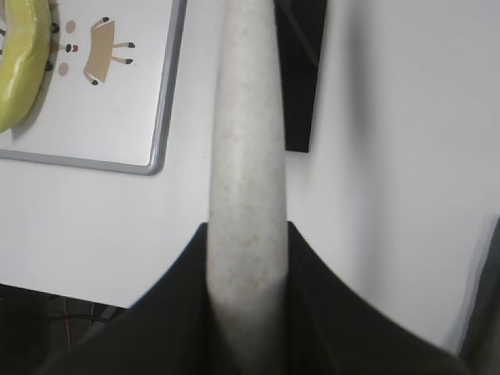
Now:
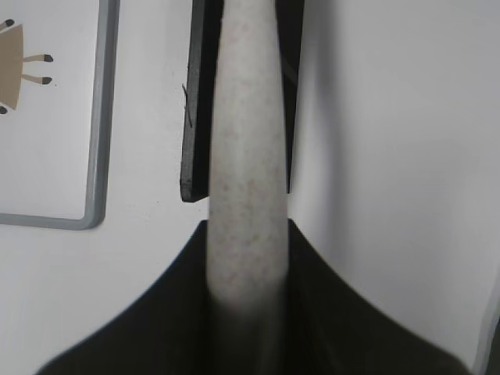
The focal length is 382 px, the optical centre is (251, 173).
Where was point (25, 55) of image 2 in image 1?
[115, 43]
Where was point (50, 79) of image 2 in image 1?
[131, 60]
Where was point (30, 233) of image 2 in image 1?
[105, 177]
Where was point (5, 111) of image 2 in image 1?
[96, 83]
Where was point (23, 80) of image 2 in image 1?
[111, 60]
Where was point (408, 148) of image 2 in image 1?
[407, 118]
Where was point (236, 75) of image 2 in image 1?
moved
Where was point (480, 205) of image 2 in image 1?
[468, 164]
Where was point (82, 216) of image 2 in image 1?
[146, 163]
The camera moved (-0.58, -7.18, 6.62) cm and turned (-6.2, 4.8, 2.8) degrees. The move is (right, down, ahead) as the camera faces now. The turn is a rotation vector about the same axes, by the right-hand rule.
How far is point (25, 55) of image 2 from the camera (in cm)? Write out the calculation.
Same point in image 1: (115, 43)
Lens distortion: small
Without the rotation = (115, 43) rotated by (6.2, -4.8, -2.8) degrees = (63, -3)
Disparity in y = -3 − 55 = -58 px
Pixels from centre = -3 − 173 = -176 px
Depth = (focal length × move down − pixels from centre × move ahead) ÷ disparity = (382 × (-7.18) − (-176) × 6.62) ÷ (-58) = (-2742.76 − (-1165.12)) ÷ (-58) = -1577.64 ÷ (-58) = 27.2 cm
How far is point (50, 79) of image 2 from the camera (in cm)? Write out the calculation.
Same point in image 1: (131, 60)
Lens distortion: small
Without the rotation = (131, 60) rotated by (6.2, -4.8, -2.8) degrees = (82, 16)
Disparity in y = 16 − 79 = -63 px
Pixels from centre = 16 − 173 = -157 px
Depth = (focal length × move down − pixels from centre × move ahead) ÷ disparity = (382 × (-7.18) − (-157) × 6.62) ÷ (-63) = (-2742.76 − (-1039.34)) ÷ (-63) = -1703.42 ÷ (-63) = 27.0 cm
